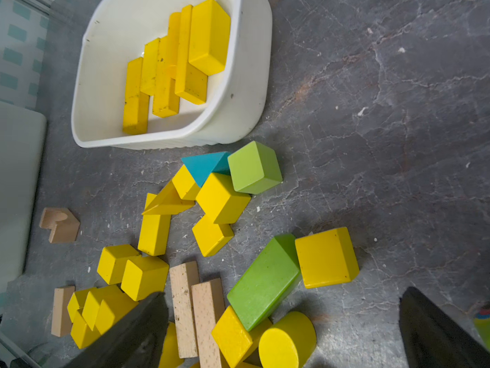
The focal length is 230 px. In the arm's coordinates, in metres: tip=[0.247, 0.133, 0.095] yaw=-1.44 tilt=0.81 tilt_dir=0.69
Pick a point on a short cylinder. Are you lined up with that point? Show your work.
Short cylinder: at (286, 347)
Going straight down, the gripper lands at: (326, 282)
Error right in the picture ≈ -0.028 m
Error up in the picture ≈ -0.040 m
Picture right, in the arm's axes = (cos(yaw), sin(yaw)) = (cos(-1.44), sin(-1.44)) = (0.130, -0.991)
Picture up, in the arm's axes = (-sin(yaw), cos(yaw)) = (0.991, 0.130)
Move = error right × picture right + error up × picture up = -0.028 × (0.130, -0.991) + (-0.040) × (0.991, 0.130) = (-0.043, 0.023) m
New position = tip + move = (0.247, 0.133) + (-0.043, 0.023) = (0.204, 0.156) m
Length of the move = √((-0.043)² + 0.023²) = 0.049 m
Lined up (within 0.02 m)? 0.049 ≥ 0.02, so no
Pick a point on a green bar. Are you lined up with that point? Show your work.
Green bar: at (264, 281)
Going straight down, the gripper lands at: (326, 282)
Error right in the picture ≈ -0.045 m
Error up in the picture ≈ -0.004 m
Picture right, in the arm's axes = (cos(yaw), sin(yaw)) = (cos(-1.44), sin(-1.44)) = (0.130, -0.991)
Picture up, in the arm's axes = (-sin(yaw), cos(yaw)) = (0.991, 0.130)
Move = error right × picture right + error up × picture up = -0.045 × (0.130, -0.991) + (-0.004) × (0.991, 0.130) = (-0.010, 0.044) m
New position = tip + move = (0.247, 0.133) + (-0.010, 0.044) = (0.237, 0.177) m
Length of the move = √((-0.010)² + 0.044²) = 0.045 m
Lined up (within 0.02 m)? 0.045 ≥ 0.02, so no
